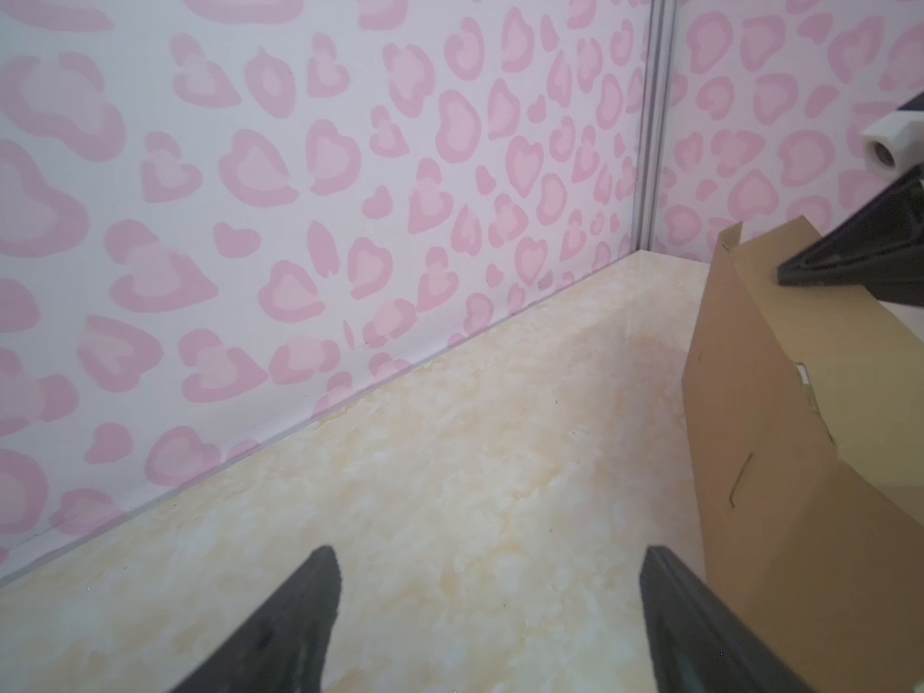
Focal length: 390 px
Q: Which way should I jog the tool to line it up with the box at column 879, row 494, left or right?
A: Right
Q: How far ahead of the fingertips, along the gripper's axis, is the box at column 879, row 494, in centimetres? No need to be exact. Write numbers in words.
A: Three centimetres
